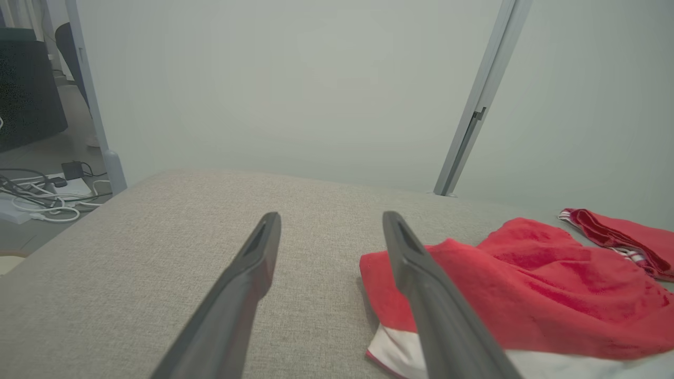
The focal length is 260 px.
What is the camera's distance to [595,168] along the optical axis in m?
0.748

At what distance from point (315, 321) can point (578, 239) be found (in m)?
0.433

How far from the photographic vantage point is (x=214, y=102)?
0.666m

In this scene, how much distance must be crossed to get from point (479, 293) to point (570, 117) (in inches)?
31.24

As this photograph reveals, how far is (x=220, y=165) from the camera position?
0.746 meters

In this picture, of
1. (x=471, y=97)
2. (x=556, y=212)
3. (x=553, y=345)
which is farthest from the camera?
(x=471, y=97)

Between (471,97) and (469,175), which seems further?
(469,175)

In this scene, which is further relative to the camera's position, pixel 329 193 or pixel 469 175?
pixel 469 175

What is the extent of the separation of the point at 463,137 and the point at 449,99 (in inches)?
4.67

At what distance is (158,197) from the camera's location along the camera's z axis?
1.138 feet

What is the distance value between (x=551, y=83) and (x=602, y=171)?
35.3 centimetres

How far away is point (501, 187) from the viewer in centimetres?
79.0

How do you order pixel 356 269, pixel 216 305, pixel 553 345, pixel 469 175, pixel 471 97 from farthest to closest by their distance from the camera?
1. pixel 469 175
2. pixel 471 97
3. pixel 356 269
4. pixel 553 345
5. pixel 216 305

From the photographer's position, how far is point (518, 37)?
0.592 m

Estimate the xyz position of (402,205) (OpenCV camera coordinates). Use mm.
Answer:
(101, 7, 405)

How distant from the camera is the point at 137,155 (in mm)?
737

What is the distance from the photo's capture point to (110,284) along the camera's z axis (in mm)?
213

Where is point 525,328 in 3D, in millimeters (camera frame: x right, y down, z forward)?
(123, 84, 164)

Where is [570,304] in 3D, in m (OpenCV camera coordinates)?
(0.166, 0.074, 0.176)

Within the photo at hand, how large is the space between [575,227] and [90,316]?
2.120ft

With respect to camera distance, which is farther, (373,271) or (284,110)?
(284,110)

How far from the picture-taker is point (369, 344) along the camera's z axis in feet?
0.644

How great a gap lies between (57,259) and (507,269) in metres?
0.398
